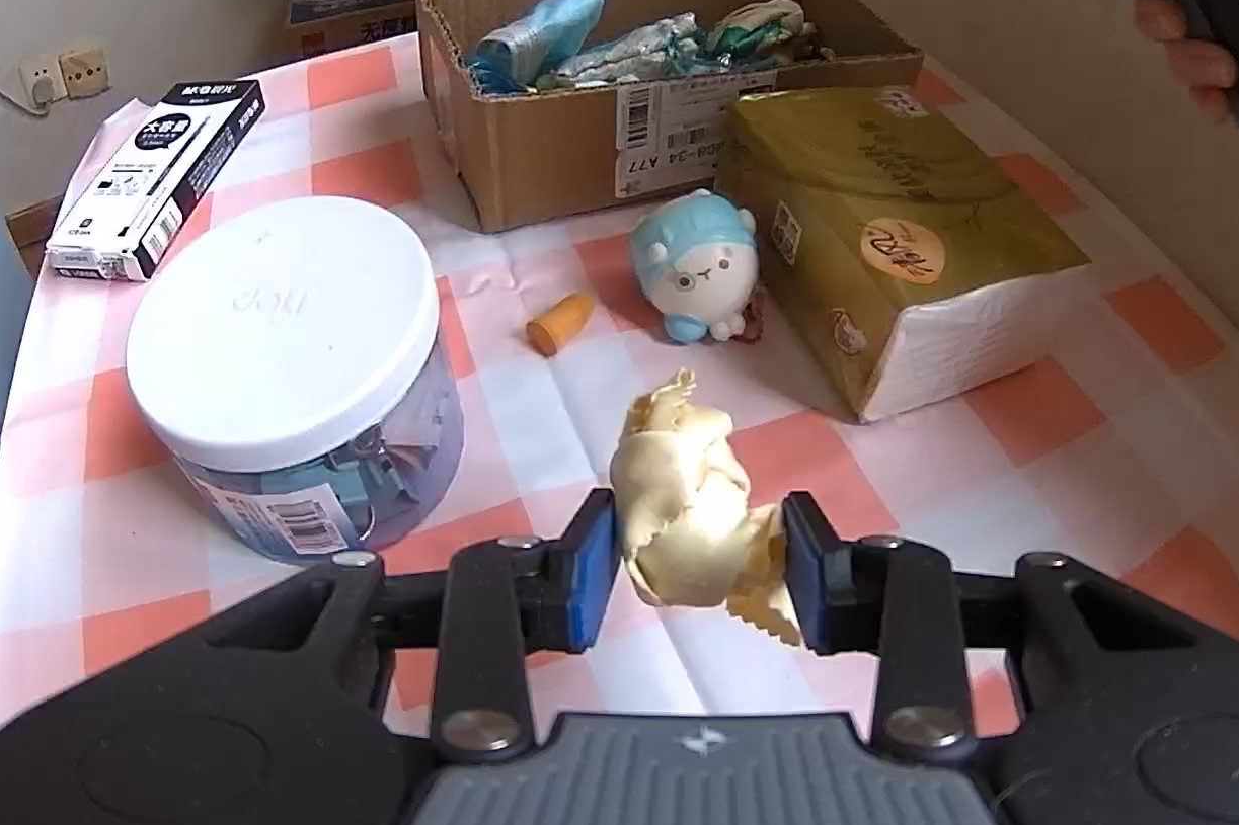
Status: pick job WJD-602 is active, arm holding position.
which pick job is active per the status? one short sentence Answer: The active pick job is WJD-602.
Need depth of the black-and-white carton located at (155, 176) from the camera. In centimetres, please. Round it. Tell me briefly. Answer: Its depth is about 31 centimetres.
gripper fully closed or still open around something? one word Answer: Open
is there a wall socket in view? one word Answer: Yes
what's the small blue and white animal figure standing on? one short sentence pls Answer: It's standing on the checked tablecloth.
